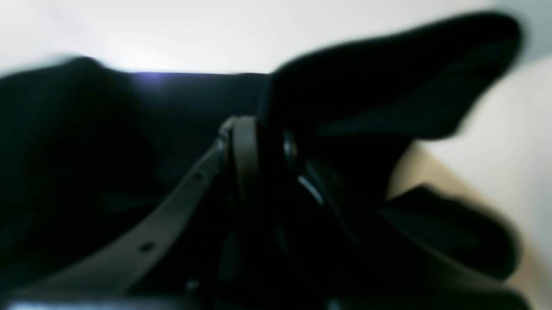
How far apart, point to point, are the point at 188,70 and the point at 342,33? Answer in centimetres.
13.4 cm
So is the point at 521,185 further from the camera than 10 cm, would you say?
yes
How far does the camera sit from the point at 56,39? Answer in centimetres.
21.9 cm
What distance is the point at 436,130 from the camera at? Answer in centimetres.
19.6 cm
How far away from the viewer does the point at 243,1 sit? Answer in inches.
9.2 in
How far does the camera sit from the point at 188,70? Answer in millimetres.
213 mm
